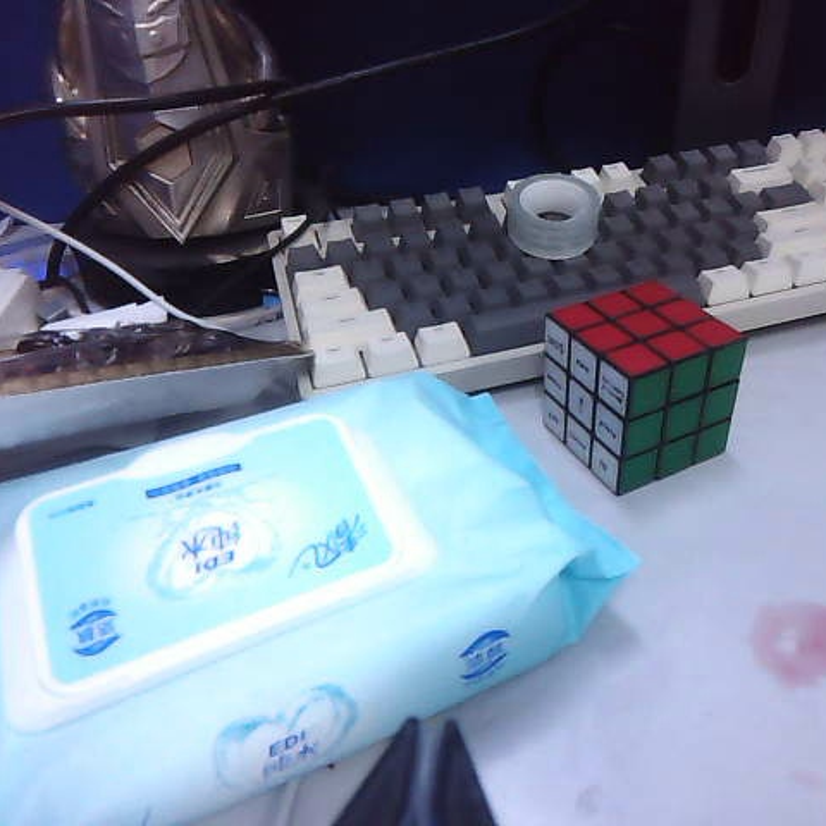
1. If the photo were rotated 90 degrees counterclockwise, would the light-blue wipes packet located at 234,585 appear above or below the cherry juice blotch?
below
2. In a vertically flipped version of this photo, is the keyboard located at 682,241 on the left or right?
right
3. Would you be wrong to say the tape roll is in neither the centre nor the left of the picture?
no
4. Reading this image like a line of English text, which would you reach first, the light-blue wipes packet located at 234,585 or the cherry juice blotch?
the light-blue wipes packet
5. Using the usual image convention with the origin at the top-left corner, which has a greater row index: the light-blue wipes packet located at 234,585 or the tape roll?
the light-blue wipes packet
